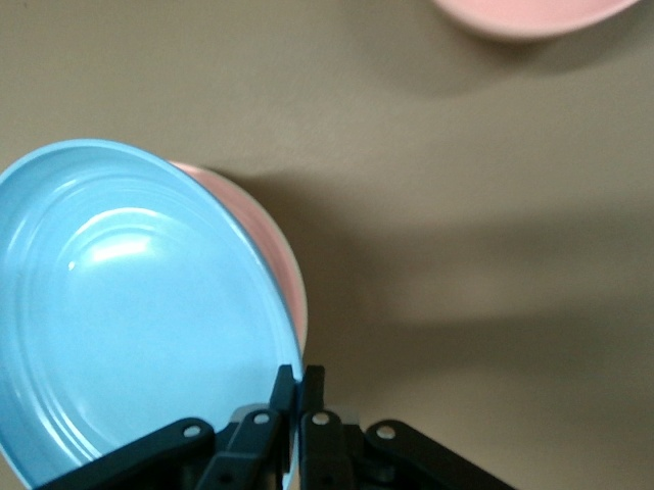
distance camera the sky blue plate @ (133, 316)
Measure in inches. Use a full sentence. The sky blue plate @ (133, 316) has a depth from the camera of 7.2 inches.
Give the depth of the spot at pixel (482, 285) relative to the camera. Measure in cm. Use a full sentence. In this image, the depth of the spot at pixel (482, 285) is roughly 25.4 centimeters.
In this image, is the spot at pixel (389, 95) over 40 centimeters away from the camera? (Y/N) N
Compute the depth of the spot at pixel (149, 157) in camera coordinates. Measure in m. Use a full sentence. The z-distance from the camera to the spot at pixel (149, 157) is 0.150 meters.
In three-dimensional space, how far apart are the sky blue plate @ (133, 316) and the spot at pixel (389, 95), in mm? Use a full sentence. The Euclidean distance from the sky blue plate @ (133, 316) to the spot at pixel (389, 95) measures 192 millimeters.
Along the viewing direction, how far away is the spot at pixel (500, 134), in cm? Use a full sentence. The spot at pixel (500, 134) appears at a camera distance of 23.7 centimeters.
